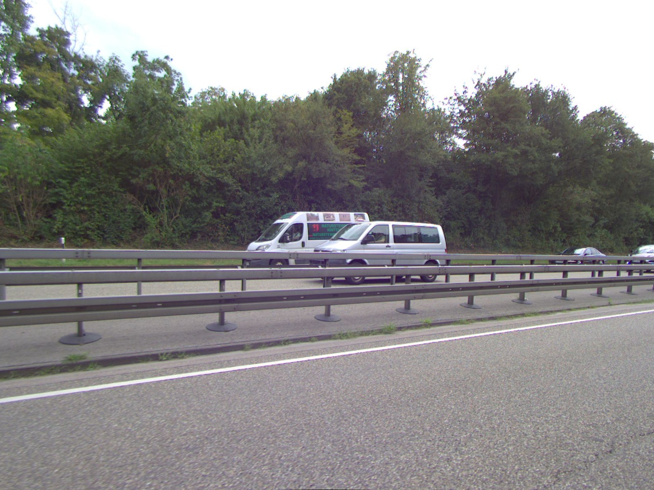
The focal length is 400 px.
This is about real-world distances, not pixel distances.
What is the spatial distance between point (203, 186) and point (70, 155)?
6.46 metres

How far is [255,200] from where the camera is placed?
24.3 m

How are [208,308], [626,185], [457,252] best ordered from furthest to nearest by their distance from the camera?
[626,185] > [457,252] > [208,308]

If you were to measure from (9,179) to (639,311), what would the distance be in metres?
25.3

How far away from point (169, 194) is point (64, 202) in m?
4.93

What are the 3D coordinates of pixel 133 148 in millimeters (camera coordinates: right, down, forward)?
(-9839, -4712, 20572)

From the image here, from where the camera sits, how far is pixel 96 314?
213 inches

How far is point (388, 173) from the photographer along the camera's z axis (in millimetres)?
31426

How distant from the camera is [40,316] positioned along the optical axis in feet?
16.7

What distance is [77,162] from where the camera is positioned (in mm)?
19753

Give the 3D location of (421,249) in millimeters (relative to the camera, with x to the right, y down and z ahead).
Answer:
(3151, 138, 13354)

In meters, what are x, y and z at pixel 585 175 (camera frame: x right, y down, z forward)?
(25.90, -6.67, 40.28)

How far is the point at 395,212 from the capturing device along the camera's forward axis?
30.0m

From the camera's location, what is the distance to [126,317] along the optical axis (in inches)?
256

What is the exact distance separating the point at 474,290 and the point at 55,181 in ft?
66.9

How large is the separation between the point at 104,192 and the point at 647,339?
22030mm

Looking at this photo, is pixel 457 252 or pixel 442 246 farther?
pixel 442 246

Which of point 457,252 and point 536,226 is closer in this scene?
point 457,252

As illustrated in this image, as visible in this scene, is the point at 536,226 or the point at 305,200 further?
the point at 536,226

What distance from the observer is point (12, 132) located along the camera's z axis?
812 inches

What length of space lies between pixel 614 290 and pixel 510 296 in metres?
5.08

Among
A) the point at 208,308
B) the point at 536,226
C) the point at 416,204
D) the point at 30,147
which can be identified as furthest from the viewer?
the point at 536,226

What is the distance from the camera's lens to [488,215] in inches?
1471
